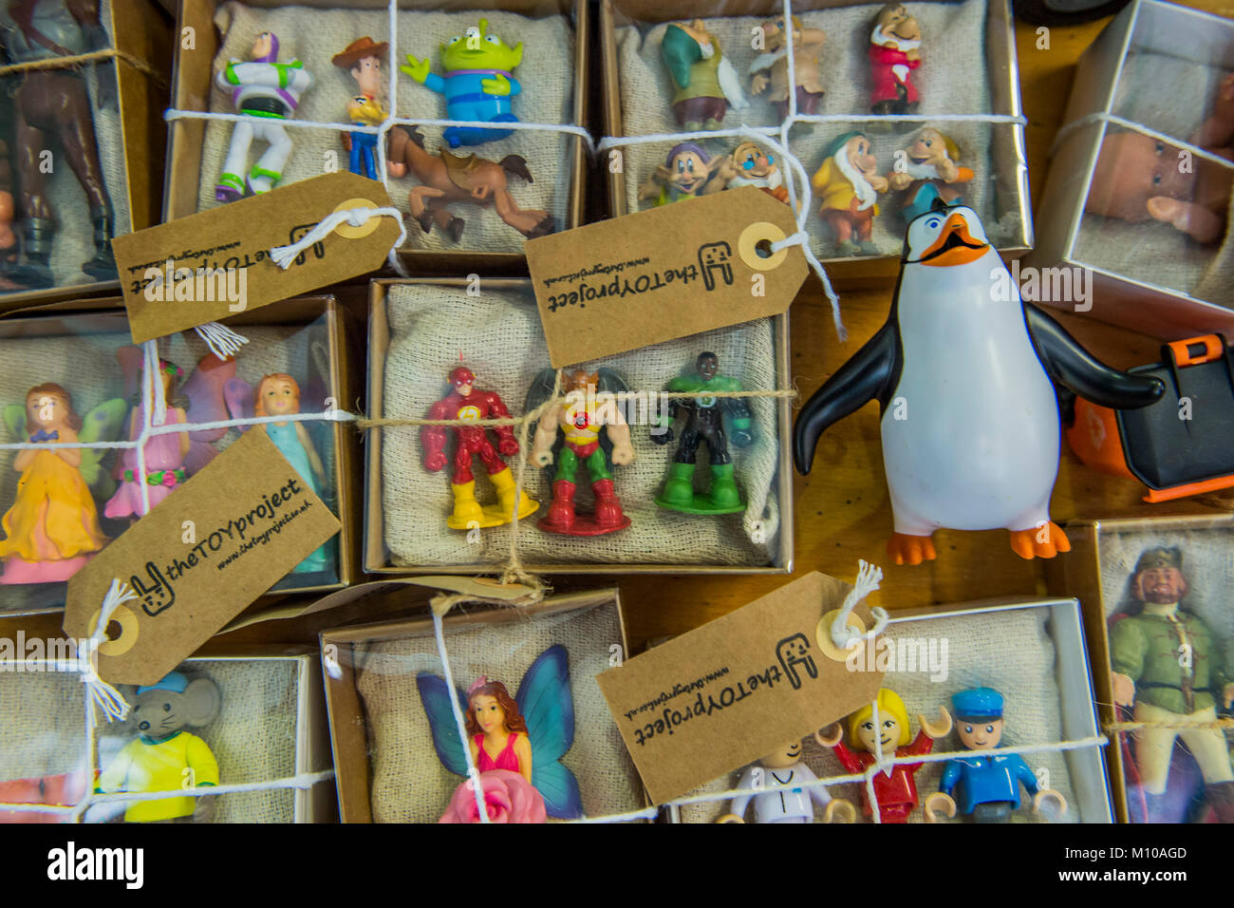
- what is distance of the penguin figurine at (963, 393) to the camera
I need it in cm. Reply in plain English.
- The depth is 32.2 cm.
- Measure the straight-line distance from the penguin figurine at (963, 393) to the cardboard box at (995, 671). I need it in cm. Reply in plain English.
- About 10.4 cm, straight-line.
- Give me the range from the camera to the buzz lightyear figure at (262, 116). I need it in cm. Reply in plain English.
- 35.4 cm or so.
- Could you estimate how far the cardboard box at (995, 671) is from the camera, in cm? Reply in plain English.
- The camera is 35.4 cm from the cardboard box at (995, 671).
